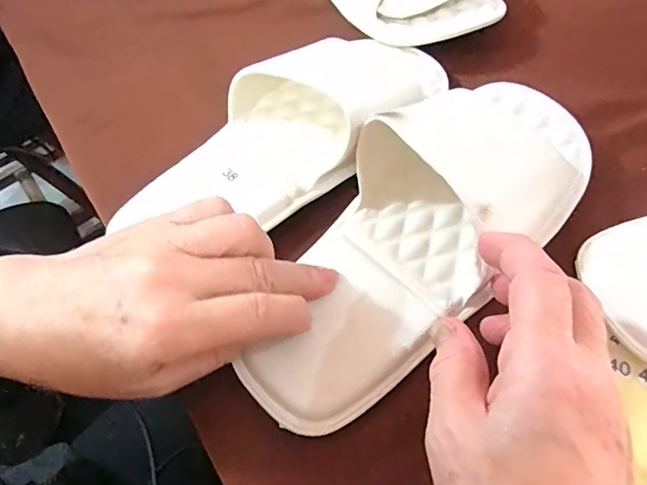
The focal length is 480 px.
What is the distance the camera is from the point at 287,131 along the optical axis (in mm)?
309

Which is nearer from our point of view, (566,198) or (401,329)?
(401,329)

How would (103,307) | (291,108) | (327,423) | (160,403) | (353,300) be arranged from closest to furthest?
1. (103,307)
2. (327,423)
3. (353,300)
4. (291,108)
5. (160,403)

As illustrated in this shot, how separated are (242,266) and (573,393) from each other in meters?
0.13

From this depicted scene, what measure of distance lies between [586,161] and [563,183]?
0.124ft

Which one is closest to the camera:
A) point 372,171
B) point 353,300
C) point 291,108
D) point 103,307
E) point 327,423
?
point 103,307

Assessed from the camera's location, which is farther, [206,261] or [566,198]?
[566,198]

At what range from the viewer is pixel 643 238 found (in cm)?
25.1

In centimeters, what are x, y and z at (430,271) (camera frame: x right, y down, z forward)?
(5.7, 1.5, 25.2)

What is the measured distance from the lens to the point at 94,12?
15.68 inches

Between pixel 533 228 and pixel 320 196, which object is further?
pixel 320 196

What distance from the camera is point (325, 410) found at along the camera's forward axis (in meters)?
0.22

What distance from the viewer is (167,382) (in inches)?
8.03

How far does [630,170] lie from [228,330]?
252 millimetres

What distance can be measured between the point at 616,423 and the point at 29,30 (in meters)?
0.45

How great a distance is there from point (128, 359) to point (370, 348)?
4.30 inches

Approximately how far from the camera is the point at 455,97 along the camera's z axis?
10.47 inches

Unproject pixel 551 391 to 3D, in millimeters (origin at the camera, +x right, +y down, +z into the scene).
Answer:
(72, 47, 150)

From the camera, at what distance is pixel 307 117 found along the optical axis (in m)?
0.32

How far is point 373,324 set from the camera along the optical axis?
23.6cm

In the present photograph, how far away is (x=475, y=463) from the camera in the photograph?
0.15m

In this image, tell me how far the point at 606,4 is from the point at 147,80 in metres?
0.36

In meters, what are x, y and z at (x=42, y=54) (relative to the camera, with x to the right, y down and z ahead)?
(-0.213, -0.142, 0.362)
